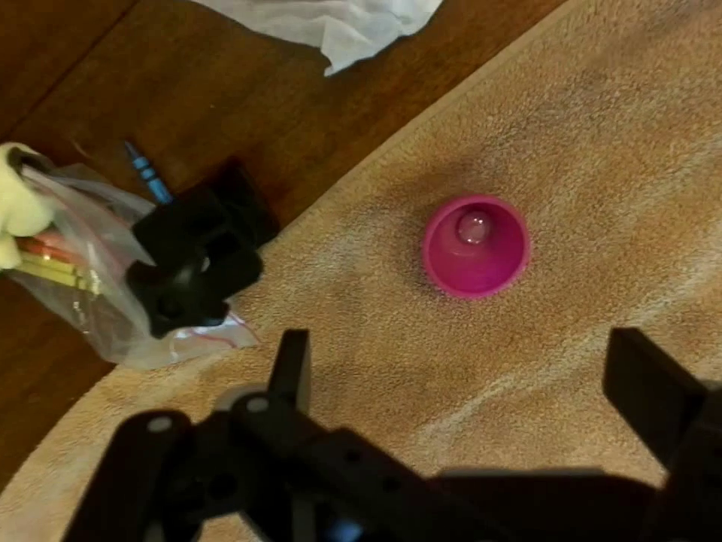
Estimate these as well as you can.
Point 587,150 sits 12.8 inches from the camera.
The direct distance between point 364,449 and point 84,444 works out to 15.0 inches.
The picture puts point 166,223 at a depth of 10.6 inches.
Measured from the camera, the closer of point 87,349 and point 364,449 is point 364,449.
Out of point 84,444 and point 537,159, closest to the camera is point 537,159.
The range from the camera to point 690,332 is 14.6 inches.
